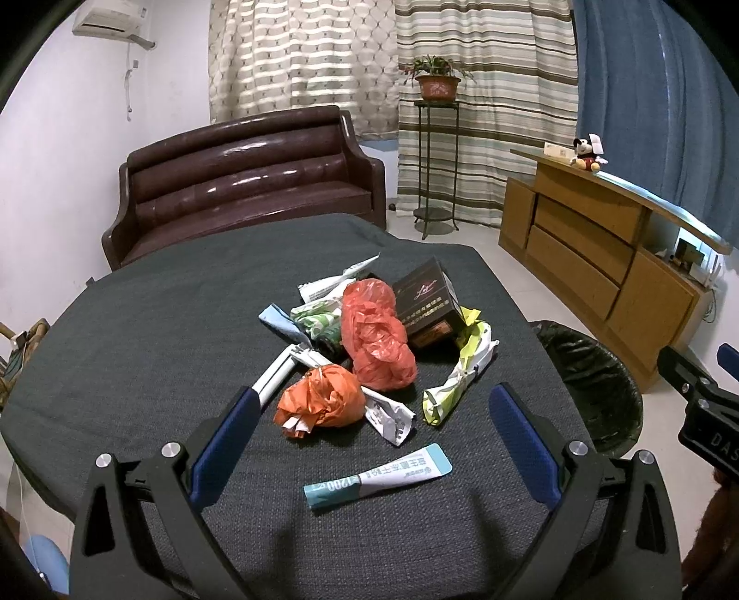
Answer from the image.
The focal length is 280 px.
The range from the camera to pixel [279, 525] is 114 mm.
Pixel [208, 404] is at a depth of 193 mm.
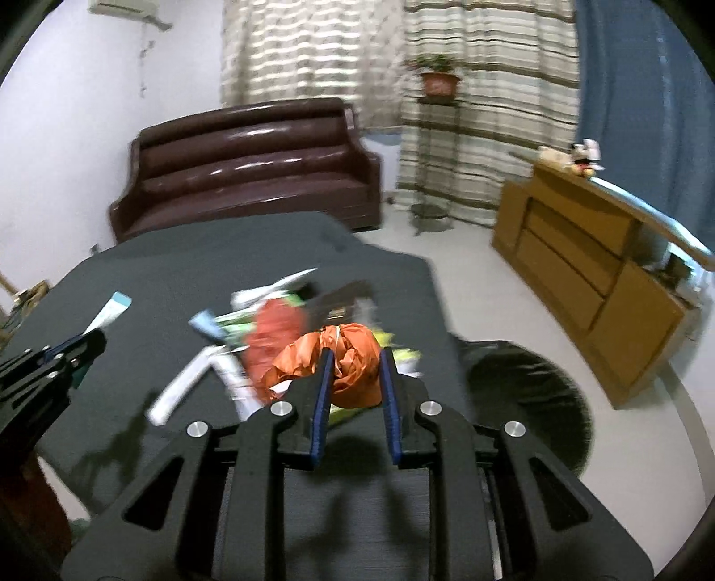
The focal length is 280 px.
The range from the camera to pixel [238, 203] is 1523 mm.
Pixel [232, 151] is at a depth of 1749 mm.
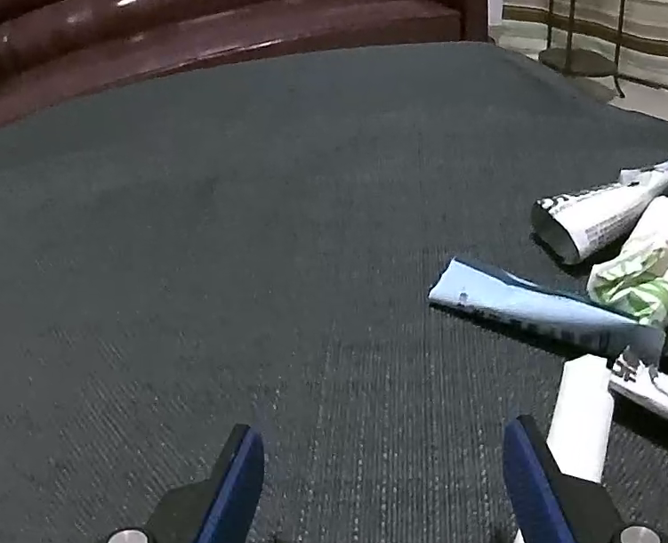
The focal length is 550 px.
The range from the camera to pixel [15, 177] is 362 mm.
Pixel [21, 58] is at a depth of 1626 mm.
